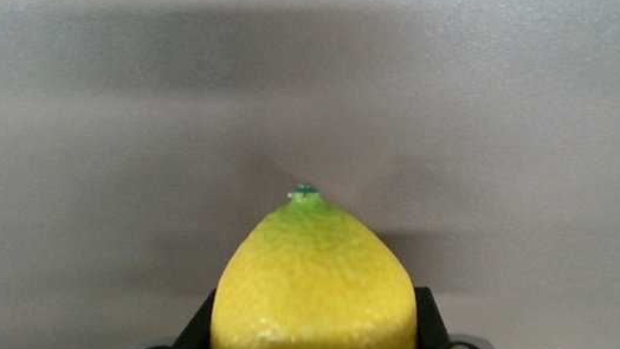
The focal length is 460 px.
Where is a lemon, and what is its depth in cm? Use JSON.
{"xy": [314, 325], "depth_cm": 10.5}
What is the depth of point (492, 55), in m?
0.163
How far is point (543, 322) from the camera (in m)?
0.192
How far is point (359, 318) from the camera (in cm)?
10.7
